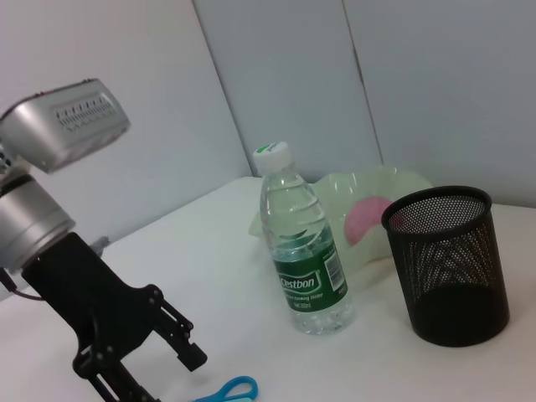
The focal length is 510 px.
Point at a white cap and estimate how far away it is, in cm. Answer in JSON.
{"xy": [274, 157], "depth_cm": 41.8}
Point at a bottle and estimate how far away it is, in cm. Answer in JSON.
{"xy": [296, 229], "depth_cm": 43.6}
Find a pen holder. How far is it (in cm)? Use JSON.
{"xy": [429, 239], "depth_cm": 36.7}
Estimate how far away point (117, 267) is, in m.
0.788
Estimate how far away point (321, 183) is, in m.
0.696
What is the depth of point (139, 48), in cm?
89.9
